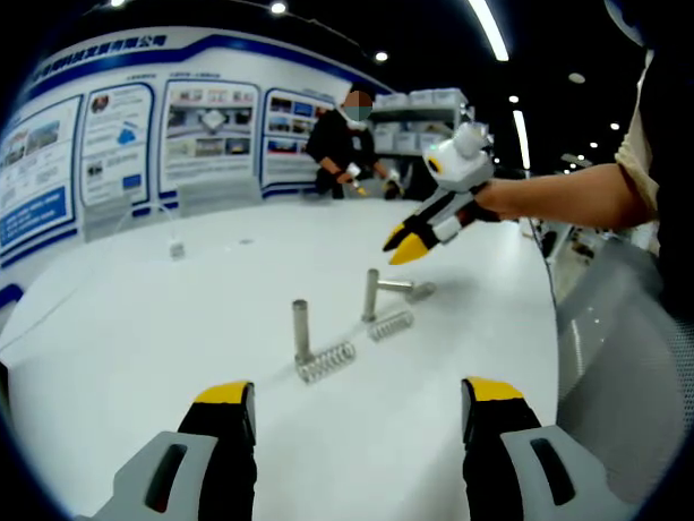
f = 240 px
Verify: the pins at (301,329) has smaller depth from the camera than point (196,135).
yes
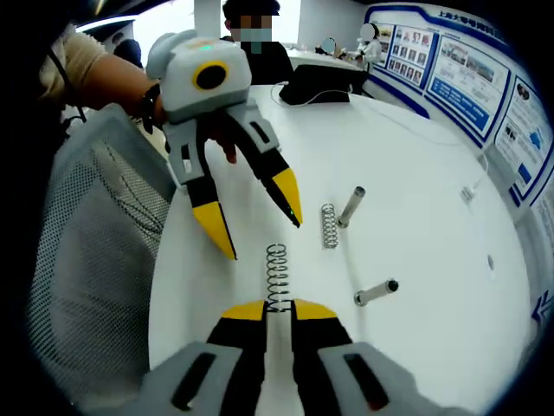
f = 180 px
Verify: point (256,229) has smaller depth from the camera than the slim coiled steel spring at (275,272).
no
